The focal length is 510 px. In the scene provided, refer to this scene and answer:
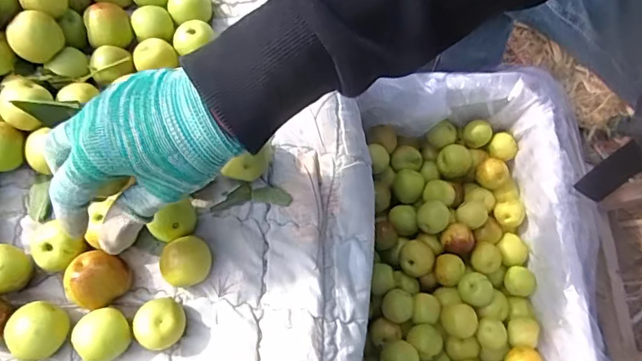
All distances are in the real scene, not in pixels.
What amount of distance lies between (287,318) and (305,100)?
0.515ft

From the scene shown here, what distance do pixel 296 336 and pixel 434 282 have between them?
10.53 inches

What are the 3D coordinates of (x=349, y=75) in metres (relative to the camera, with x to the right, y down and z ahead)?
(0.016, -0.057, 0.281)

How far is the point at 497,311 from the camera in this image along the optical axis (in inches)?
21.83

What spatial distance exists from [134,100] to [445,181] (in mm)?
411

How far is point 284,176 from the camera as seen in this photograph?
0.411 metres

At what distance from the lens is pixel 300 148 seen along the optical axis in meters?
0.422

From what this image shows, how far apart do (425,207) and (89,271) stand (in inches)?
14.16

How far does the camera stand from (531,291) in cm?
57.4

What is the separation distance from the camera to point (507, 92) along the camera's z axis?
22.90 inches

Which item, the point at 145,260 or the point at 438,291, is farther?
the point at 438,291

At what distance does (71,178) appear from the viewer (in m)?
0.279

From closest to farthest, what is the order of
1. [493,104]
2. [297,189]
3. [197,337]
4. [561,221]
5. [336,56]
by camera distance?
[336,56], [197,337], [297,189], [561,221], [493,104]

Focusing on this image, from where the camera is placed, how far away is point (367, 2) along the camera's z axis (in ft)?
0.876

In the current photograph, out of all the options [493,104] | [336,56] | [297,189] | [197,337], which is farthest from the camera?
[493,104]

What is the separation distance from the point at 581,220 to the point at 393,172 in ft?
0.686

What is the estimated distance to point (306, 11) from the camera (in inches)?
10.42

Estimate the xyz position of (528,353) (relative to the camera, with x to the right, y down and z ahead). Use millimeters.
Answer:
(212, 176, 525)

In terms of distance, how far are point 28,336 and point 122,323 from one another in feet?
0.190

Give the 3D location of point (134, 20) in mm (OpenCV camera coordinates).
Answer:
(-157, -135, 432)

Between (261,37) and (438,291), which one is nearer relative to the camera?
(261,37)

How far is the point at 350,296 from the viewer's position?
387 mm

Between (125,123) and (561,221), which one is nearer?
(125,123)
